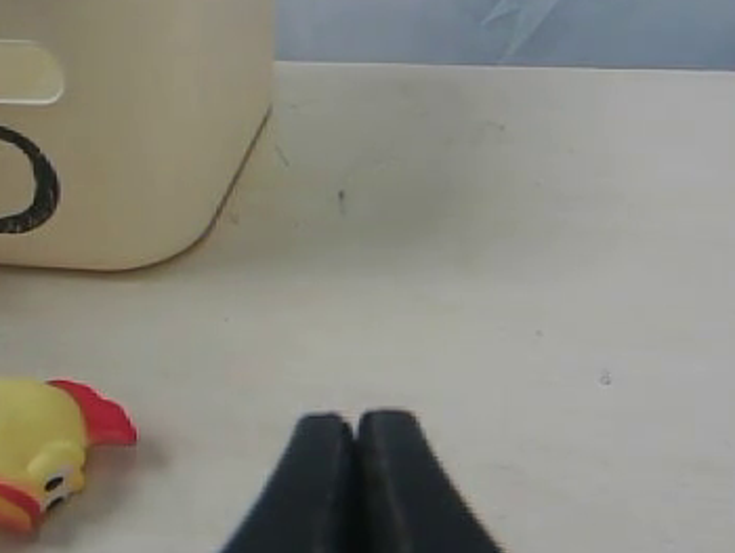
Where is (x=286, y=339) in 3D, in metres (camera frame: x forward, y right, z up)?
(0.446, -0.035, -0.027)

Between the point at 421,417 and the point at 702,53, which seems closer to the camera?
the point at 421,417

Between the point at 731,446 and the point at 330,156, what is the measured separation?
27.8 cm

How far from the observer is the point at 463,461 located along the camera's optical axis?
38.6cm

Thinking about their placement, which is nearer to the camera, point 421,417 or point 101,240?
point 421,417

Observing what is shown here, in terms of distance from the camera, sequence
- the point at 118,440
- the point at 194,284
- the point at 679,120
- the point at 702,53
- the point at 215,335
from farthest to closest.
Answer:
1. the point at 702,53
2. the point at 679,120
3. the point at 194,284
4. the point at 215,335
5. the point at 118,440

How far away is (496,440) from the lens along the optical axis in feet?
1.29

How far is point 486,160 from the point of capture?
0.57 metres

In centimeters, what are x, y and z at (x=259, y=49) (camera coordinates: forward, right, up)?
(56.9, -6.0, 12.6)

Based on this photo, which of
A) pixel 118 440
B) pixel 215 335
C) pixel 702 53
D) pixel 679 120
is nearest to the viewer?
pixel 118 440

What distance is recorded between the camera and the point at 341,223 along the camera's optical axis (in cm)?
52.3

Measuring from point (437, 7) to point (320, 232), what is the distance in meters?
0.34

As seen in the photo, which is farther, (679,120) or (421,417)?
(679,120)

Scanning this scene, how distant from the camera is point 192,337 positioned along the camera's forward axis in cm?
44.9

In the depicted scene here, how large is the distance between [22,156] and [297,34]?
0.42 metres

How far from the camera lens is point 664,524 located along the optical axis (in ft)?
1.18

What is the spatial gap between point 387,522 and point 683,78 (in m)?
0.61

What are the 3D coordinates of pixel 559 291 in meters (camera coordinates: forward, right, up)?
(0.472, 0.087, -0.006)

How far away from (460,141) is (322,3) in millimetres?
270

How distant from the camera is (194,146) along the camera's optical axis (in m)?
0.47

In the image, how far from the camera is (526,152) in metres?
0.58

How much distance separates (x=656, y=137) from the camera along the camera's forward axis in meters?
0.59

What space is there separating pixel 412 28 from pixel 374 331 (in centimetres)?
41.6
